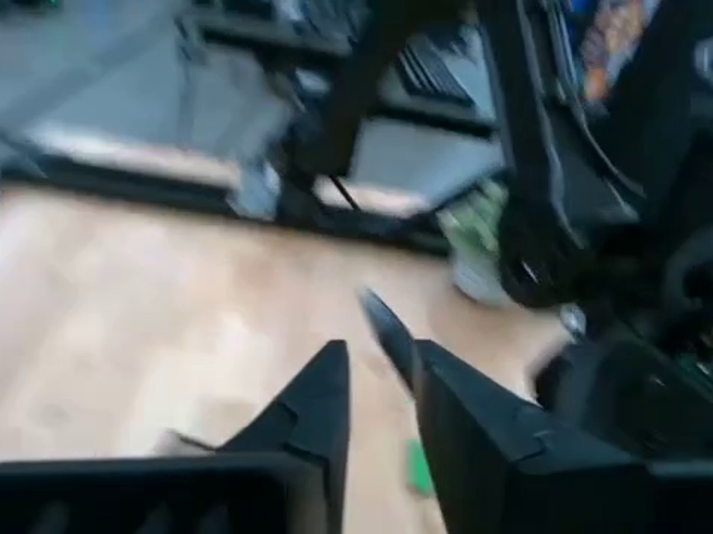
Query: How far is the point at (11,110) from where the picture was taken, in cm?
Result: 243.9
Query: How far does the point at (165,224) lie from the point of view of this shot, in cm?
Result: 58.6
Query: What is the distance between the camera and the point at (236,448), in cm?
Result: 6.1
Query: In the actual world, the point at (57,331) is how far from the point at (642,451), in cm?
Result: 44.9
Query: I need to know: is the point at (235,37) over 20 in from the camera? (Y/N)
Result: Y
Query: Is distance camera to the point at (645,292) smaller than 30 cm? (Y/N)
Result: Y
